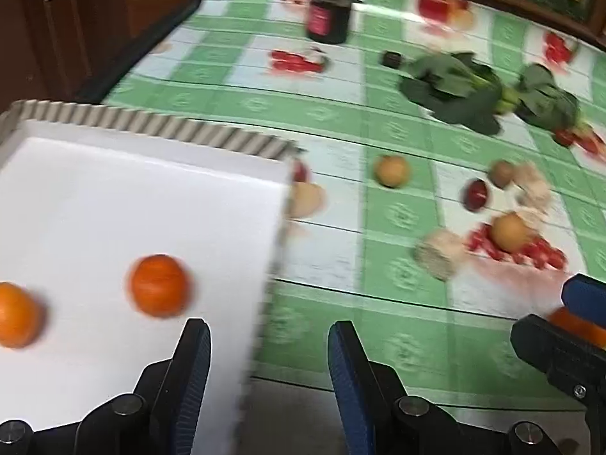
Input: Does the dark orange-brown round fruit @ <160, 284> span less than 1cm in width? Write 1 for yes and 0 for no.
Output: 0
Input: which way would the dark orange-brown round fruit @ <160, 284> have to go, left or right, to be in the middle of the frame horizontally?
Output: Right
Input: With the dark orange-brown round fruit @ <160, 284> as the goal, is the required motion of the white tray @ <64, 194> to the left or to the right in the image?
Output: Right
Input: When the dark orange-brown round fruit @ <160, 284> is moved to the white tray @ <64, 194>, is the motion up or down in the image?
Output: Up
